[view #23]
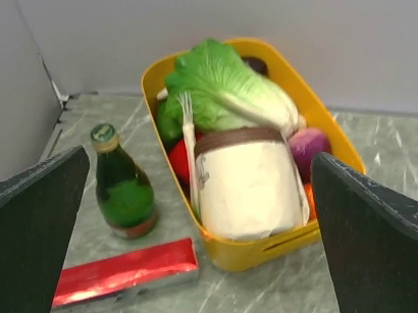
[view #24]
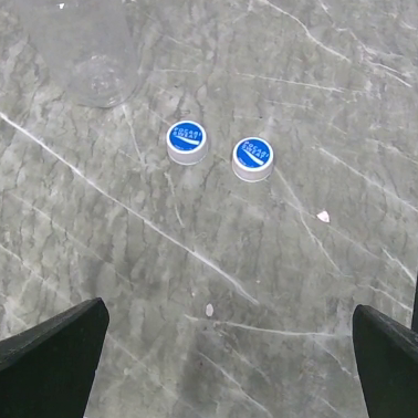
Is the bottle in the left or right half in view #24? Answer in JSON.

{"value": "left"}

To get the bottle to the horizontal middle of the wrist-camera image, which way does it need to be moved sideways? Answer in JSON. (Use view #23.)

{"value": "right"}

